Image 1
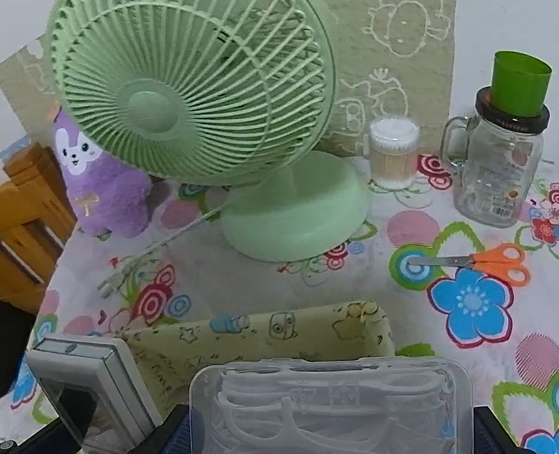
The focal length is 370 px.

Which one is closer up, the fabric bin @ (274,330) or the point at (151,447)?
point at (151,447)
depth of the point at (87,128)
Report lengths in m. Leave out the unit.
0.260
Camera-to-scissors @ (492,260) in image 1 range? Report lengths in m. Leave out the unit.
0.332
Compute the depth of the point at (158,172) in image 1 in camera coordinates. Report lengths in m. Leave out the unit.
0.281
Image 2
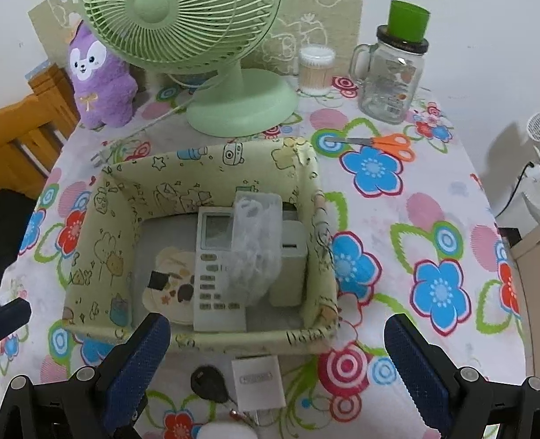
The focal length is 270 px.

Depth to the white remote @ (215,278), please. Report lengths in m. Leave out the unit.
0.225
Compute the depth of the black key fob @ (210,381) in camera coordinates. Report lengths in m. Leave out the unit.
0.209
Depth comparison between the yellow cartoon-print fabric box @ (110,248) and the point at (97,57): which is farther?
point at (97,57)
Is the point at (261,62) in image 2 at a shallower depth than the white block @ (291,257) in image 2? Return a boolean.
false
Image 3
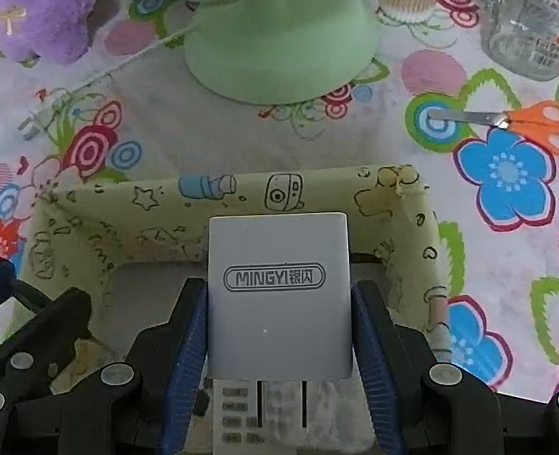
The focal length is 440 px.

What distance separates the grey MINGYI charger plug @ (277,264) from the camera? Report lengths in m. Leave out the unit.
0.116
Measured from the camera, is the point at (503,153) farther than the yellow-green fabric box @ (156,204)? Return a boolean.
true
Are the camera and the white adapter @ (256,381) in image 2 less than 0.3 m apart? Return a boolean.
true
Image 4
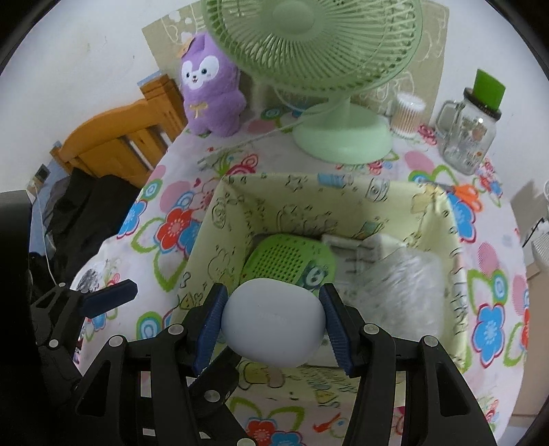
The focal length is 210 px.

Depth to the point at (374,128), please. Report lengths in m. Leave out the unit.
0.289
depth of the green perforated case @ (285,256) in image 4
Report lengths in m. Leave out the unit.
0.193
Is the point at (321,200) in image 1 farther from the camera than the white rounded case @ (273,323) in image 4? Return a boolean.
true
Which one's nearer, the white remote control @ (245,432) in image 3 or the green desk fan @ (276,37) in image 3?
white remote control
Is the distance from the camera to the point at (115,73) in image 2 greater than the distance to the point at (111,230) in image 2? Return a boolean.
true
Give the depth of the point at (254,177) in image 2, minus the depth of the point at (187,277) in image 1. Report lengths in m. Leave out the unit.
-0.165
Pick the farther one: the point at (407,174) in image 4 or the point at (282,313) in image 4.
point at (407,174) in image 4
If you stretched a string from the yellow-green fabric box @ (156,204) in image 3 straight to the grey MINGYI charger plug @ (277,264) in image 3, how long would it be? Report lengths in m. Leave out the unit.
0.107
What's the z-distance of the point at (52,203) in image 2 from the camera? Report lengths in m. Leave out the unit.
0.338
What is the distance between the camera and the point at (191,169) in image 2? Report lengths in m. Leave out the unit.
0.229
